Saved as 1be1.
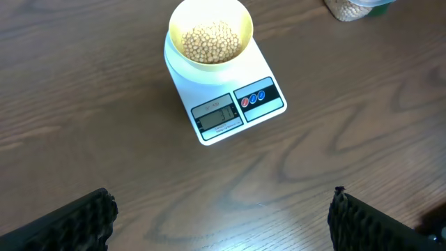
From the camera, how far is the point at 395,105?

It's about 38.3 centimetres away.

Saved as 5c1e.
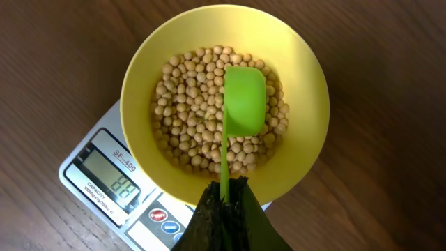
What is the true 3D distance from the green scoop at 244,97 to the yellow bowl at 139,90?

Close to 6.5 centimetres.

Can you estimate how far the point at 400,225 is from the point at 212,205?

Around 22.9 centimetres, point to point.

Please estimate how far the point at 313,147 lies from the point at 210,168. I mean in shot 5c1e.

approx 6.9 centimetres

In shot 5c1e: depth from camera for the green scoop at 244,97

12.5 centimetres from the camera.

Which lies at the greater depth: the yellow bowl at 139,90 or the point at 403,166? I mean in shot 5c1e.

the point at 403,166

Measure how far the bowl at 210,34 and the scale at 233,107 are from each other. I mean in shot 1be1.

Roughly 11.9 centimetres.

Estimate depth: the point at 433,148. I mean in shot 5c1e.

21.8 centimetres, roughly.

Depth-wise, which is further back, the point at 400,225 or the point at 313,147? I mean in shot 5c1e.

The point at 400,225 is deeper.

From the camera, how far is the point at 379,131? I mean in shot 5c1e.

It's 21.7 centimetres away.

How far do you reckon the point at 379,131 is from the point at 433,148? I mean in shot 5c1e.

It comes to 5.5 centimetres.

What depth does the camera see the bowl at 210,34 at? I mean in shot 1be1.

Roughly 35.5 centimetres.

